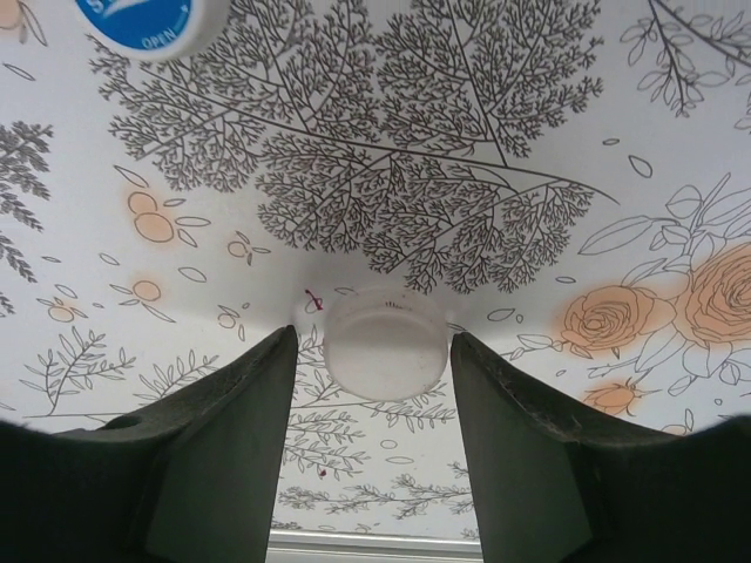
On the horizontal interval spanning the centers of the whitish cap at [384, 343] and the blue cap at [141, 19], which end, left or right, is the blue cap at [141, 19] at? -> left
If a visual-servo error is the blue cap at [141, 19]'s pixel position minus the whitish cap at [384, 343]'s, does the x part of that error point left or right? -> left
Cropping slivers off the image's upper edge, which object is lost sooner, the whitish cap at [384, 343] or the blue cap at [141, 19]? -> the blue cap
